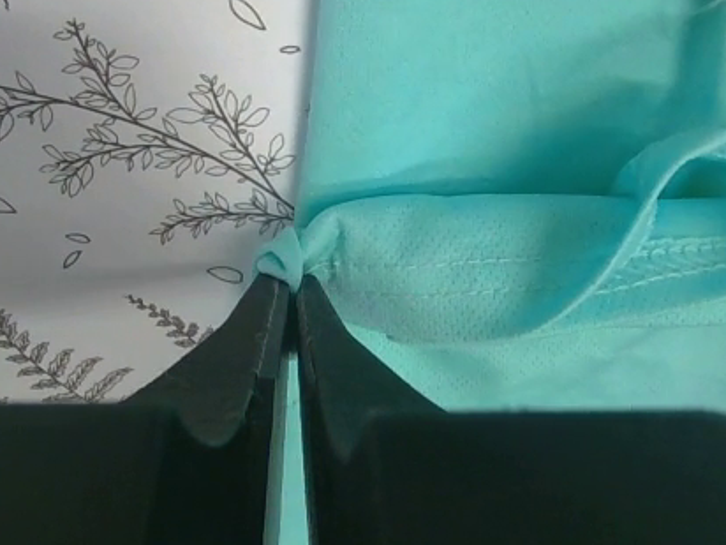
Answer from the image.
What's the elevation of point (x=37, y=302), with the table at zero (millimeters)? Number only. 0
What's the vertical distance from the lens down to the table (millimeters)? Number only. 130
